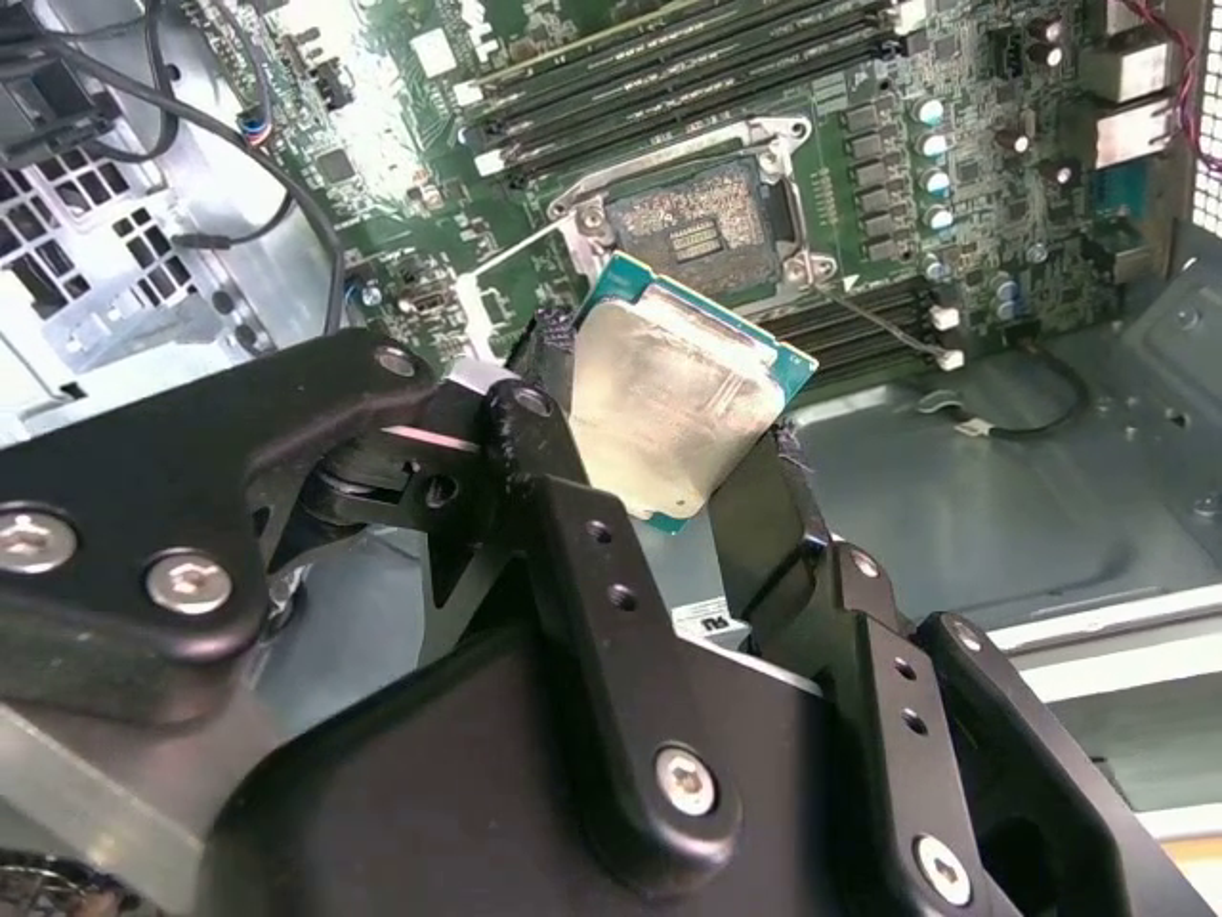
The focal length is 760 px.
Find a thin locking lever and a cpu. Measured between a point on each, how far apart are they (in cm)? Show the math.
Thin locking lever: pixel (890, 325), depth ~ 31.8 cm
Cpu: pixel (671, 398), depth ~ 14.6 cm
Difference across the image ~ 11.5 cm
Depth difference = 31.8 - 14.6 = 17.2 cm
Total distance = sqrt(difference across the image**2 + depth difference**2) = sqrt(11.5**2 + 17.2**2) = 20.7 cm
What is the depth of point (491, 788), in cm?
6.1
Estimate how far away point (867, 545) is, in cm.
27.4
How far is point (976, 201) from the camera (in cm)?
29.0
